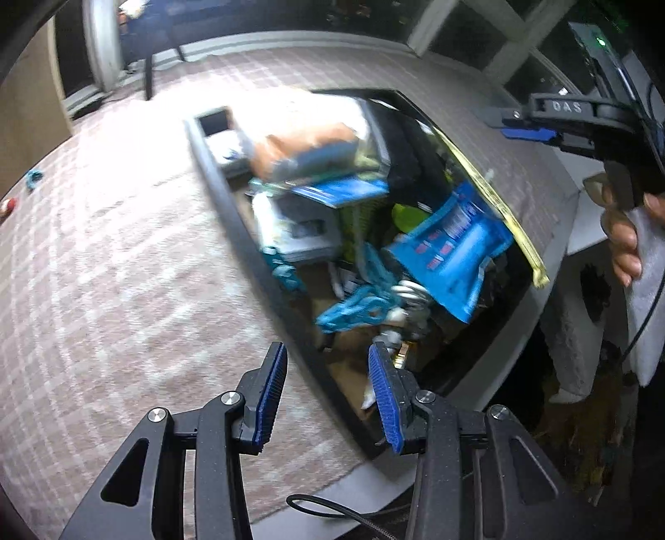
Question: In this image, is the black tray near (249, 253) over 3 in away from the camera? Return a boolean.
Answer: True

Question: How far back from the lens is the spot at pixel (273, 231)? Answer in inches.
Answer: Approx. 7.3 in.

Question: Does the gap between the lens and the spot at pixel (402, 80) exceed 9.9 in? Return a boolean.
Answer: True

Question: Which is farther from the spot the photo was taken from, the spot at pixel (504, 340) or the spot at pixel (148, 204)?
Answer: The spot at pixel (504, 340).

